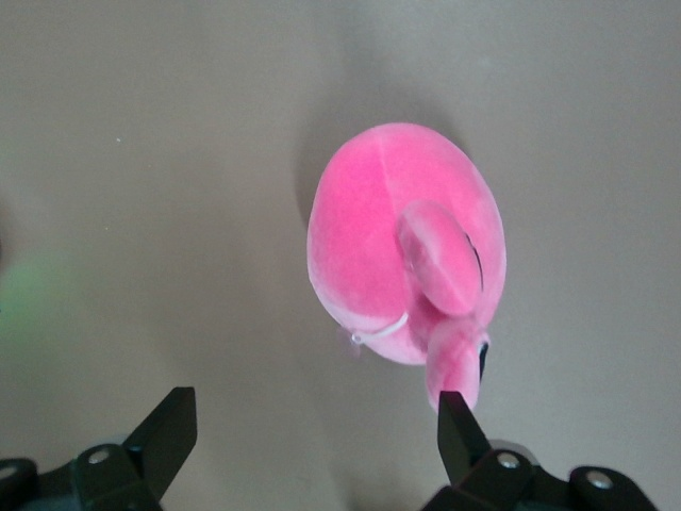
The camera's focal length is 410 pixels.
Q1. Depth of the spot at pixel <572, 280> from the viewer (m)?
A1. The depth is 0.375m.

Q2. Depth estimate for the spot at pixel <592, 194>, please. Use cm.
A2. Estimated at 35.0cm.

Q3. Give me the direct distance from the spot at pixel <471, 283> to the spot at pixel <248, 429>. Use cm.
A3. 37.3cm or so.

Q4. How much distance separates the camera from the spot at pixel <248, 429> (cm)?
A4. The depth is 47.7cm.

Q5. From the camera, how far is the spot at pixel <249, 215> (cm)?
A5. 39.6cm.

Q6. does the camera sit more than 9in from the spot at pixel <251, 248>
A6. Yes

